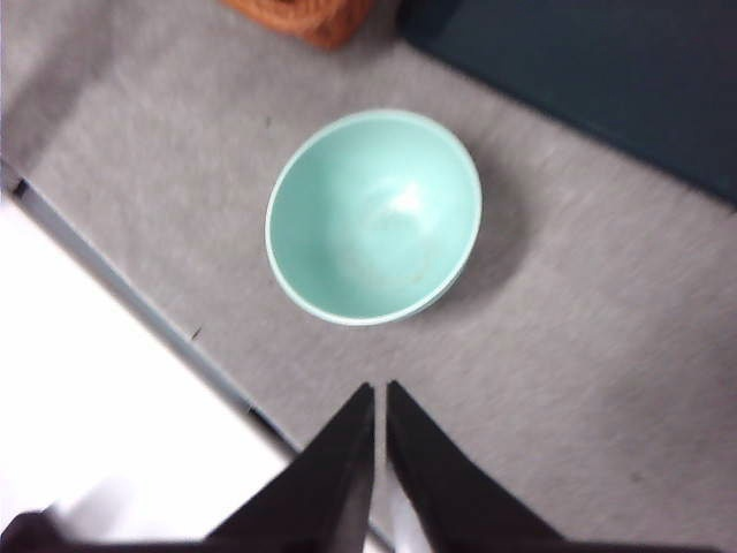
How wide does the bowl located at [374, 219] measure? In centimeters, please. Answer in JSON.
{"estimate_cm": 12}
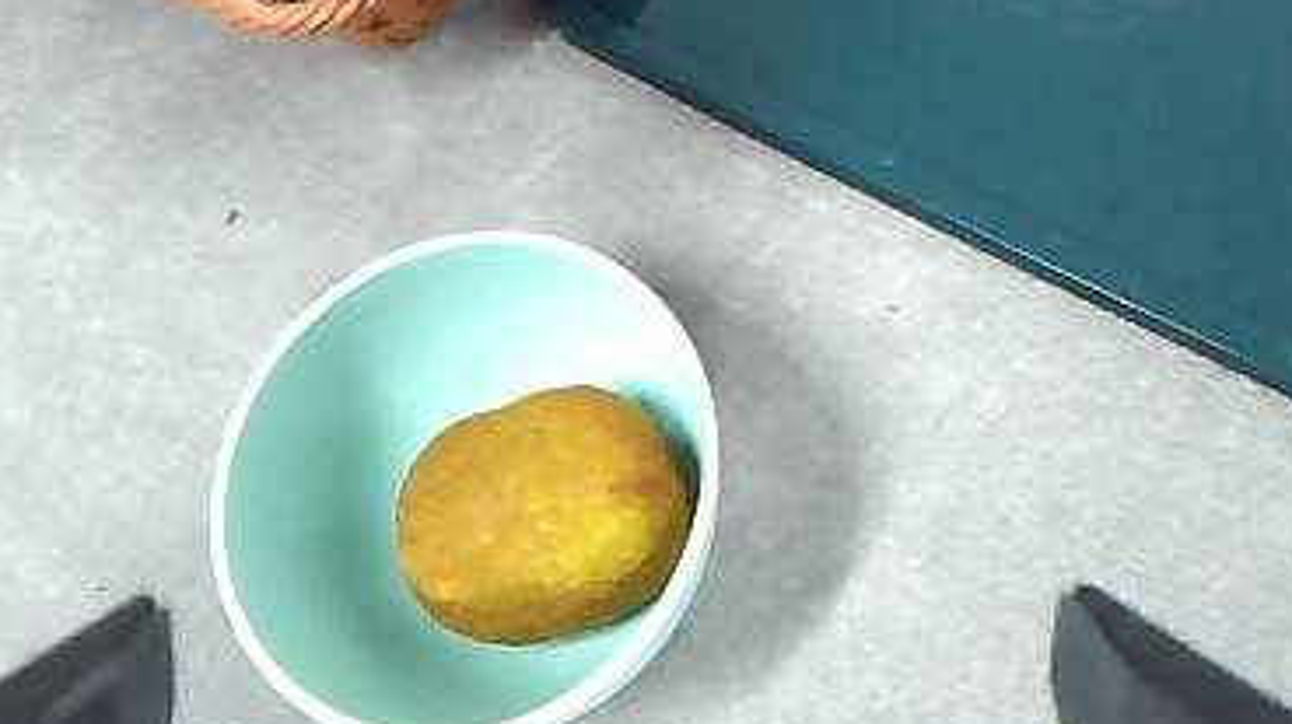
How wide does the yellow-brown fruit located at [544, 512] measure? In centimeters, please. Answer in JSON.
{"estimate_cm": 7}
